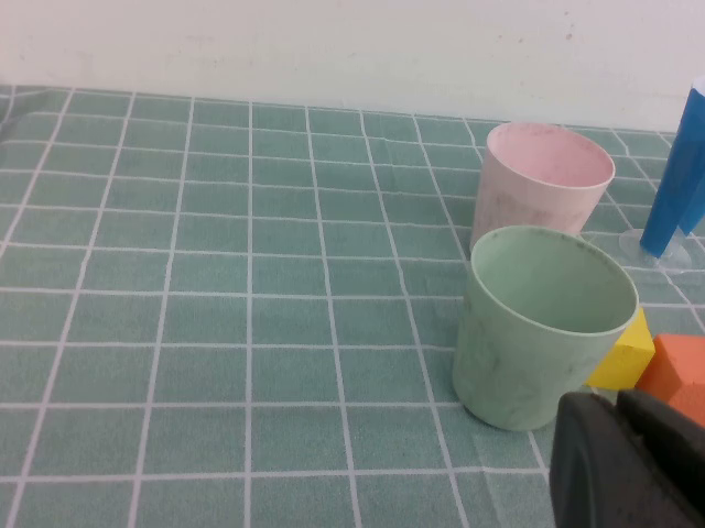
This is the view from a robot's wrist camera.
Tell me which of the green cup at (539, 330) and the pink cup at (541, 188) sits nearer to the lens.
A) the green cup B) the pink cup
A) the green cup

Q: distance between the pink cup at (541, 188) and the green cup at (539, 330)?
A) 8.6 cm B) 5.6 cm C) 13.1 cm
C) 13.1 cm

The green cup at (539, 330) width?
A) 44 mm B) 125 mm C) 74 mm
C) 74 mm

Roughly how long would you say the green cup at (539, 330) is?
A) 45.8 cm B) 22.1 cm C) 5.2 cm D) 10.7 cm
D) 10.7 cm

